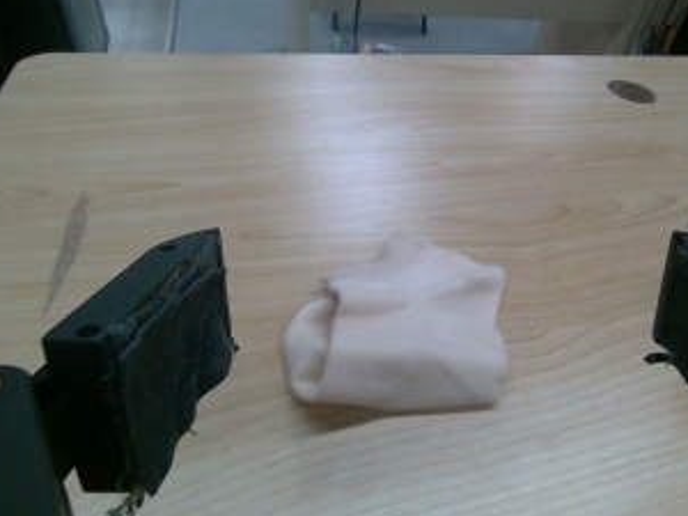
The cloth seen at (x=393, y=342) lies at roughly 21.1 cm from the camera.
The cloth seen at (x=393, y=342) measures 10.0 cm across.
